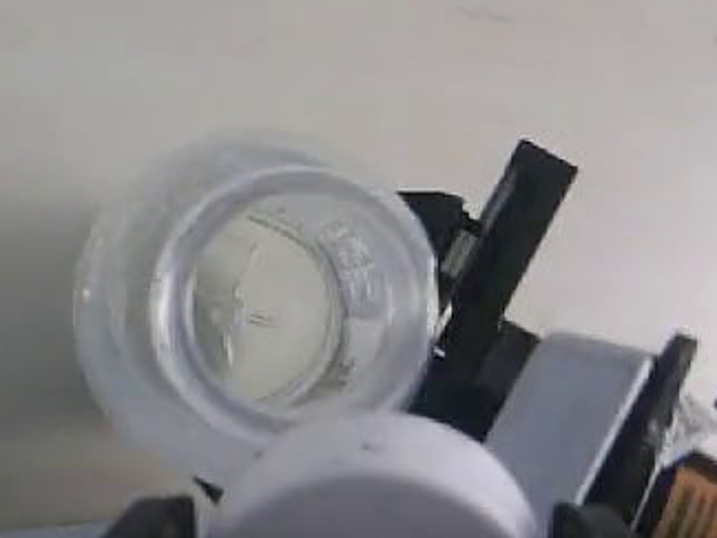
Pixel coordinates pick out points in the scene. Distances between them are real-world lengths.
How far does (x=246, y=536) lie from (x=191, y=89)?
279 millimetres

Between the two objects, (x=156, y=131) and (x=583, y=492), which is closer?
(x=583, y=492)

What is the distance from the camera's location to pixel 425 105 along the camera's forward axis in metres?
0.406

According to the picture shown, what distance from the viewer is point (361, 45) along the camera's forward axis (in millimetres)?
396

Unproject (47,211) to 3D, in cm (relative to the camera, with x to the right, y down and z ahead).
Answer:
(-9.8, -1.8, 34.6)

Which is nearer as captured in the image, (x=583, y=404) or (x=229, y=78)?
(x=583, y=404)

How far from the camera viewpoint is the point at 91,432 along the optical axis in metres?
0.346

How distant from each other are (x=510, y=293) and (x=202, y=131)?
0.451 feet

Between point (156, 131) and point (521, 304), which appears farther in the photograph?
point (521, 304)

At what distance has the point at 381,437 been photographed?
11.2 cm

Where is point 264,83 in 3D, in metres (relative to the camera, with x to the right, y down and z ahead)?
(-0.033, -0.064, 0.380)

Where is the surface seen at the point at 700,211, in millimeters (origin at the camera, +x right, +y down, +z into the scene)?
(143, -24, 456)

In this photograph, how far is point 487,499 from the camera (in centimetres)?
10.9

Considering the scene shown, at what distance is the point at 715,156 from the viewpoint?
1.514 ft

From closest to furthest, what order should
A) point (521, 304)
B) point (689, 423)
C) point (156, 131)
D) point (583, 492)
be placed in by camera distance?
point (583, 492) < point (689, 423) < point (156, 131) < point (521, 304)

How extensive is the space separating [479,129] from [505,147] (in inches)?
0.52

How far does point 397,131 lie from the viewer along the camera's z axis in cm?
40.0

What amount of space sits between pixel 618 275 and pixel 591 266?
1.3 cm

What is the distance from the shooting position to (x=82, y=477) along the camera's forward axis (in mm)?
345

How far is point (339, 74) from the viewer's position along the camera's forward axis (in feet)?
1.286

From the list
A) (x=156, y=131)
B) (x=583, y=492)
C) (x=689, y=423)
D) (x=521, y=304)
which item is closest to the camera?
(x=583, y=492)

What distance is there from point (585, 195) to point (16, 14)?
22.1 centimetres

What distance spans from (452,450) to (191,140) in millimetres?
270
